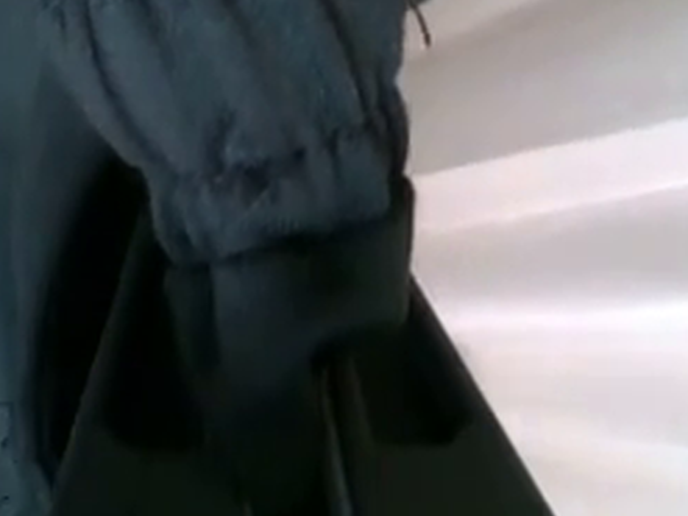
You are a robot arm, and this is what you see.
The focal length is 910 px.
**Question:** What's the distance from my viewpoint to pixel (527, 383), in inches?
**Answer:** 48.0in

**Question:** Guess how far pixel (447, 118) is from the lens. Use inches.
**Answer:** 40.1in

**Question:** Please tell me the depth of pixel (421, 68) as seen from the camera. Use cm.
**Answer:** 100.2cm

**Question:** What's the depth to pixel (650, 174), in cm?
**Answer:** 86.3cm

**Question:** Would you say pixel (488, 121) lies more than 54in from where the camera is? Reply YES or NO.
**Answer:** NO

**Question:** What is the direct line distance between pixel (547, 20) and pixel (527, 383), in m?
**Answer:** 0.534m

